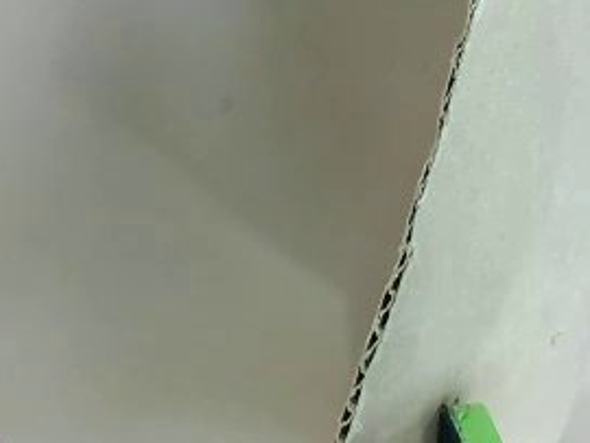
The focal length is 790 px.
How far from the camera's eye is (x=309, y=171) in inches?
11.52

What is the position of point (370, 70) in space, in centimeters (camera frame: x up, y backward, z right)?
(5.5, -28.7, 2.9)

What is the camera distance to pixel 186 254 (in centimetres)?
29.1

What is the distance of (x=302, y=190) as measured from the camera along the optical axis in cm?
29.4

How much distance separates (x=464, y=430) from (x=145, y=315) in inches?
7.19

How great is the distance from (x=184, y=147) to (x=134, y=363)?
87mm

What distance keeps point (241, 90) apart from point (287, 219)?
5.1 centimetres

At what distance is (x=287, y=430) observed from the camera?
1.057 ft

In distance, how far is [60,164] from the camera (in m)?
0.271

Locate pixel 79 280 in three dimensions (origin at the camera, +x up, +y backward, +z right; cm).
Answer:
(-2.2, -28.5, -7.9)

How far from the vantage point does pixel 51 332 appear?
28.8 cm

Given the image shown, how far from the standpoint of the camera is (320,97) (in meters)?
0.286

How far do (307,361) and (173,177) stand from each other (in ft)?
0.304

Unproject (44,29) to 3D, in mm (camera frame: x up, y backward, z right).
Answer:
(67, -257, -85)

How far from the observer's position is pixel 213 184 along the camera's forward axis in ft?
0.938

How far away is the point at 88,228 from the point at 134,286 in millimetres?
29

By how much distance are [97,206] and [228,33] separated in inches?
3.06

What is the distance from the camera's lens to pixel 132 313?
0.961 feet
